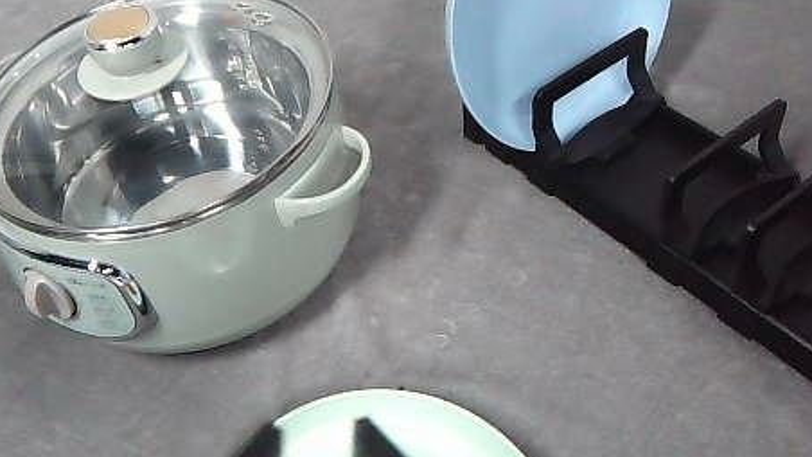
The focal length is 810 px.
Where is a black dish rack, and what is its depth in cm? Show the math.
Location: (724, 220)
Endpoints: (663, 275), (786, 104)
Size in the image = √((786 − 663)² + (275 − 104)²) = 211 px
Physical size ≈ 13.2 cm
Distance from the camera = focal length × physical size / size in the image = 810 × 13.2 / 211 = 50.7 cm
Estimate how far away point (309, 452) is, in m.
0.488
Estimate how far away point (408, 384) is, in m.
0.518
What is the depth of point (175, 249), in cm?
46.2
